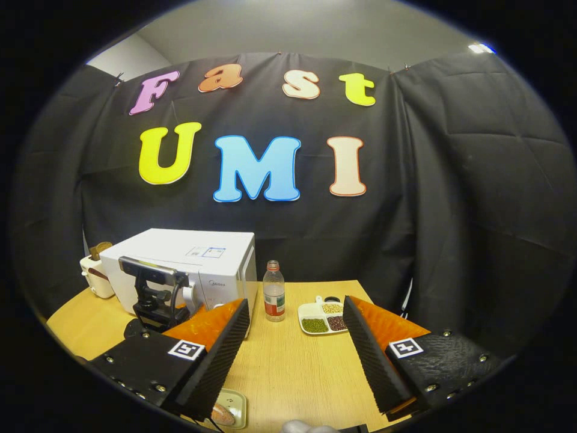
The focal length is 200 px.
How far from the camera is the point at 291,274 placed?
3.041ft

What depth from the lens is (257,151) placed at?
882 millimetres

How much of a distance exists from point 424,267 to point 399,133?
829mm

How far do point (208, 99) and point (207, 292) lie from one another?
3.336ft

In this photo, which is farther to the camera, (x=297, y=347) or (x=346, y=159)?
(x=346, y=159)

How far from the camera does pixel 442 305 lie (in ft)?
2.064

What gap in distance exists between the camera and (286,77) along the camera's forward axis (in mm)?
875

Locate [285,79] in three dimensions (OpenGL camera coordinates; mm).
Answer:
(-29, 919, -871)

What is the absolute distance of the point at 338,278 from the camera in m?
0.941

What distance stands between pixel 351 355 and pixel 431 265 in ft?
2.108

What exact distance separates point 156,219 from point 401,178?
1.244 metres

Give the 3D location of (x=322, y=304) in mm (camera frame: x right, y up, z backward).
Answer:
(126, -376, -655)

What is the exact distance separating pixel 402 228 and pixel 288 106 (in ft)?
3.134

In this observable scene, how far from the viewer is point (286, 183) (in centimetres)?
90.0

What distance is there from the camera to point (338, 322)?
0.546 metres

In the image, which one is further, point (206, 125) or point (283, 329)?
point (206, 125)

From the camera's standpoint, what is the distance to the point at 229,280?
0.398m

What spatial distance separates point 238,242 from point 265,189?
1.269 feet

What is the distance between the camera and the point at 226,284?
399 millimetres

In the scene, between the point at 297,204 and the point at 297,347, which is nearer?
the point at 297,347

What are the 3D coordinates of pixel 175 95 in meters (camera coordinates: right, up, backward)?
(-0.610, 0.739, -0.707)
